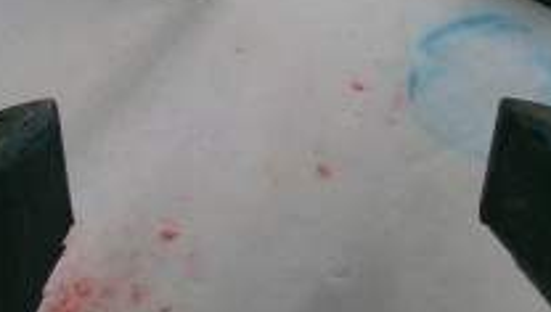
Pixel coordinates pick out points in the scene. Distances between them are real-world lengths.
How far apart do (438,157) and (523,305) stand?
0.137ft

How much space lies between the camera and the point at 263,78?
176 millimetres

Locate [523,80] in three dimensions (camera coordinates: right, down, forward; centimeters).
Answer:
(6.7, -2.0, 15.9)

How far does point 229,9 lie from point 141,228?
82 mm

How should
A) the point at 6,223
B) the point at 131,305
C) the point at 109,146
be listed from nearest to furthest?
1. the point at 6,223
2. the point at 131,305
3. the point at 109,146

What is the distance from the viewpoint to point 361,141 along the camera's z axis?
0.520 ft

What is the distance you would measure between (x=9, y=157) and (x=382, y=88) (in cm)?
11.0

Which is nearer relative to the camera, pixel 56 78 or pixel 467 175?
pixel 467 175

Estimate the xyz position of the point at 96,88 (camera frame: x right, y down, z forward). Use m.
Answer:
(-0.059, -0.022, 0.186)

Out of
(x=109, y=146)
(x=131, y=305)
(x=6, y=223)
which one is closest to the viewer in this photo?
(x=6, y=223)

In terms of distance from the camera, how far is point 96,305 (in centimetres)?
14.7

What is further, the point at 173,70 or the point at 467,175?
the point at 173,70

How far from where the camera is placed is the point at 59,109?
0.185m

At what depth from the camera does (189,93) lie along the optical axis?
0.585ft

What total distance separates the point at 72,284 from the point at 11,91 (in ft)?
0.261

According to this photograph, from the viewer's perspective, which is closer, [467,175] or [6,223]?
[6,223]

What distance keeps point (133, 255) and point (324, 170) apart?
0.056 meters

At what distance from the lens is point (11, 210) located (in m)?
0.083

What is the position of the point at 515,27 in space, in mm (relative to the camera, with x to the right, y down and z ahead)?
(68, -37, 168)

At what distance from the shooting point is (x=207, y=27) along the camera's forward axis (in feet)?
0.626

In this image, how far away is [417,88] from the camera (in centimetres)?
16.4

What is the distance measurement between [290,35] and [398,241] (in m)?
0.076

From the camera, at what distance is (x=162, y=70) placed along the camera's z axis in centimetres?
18.5
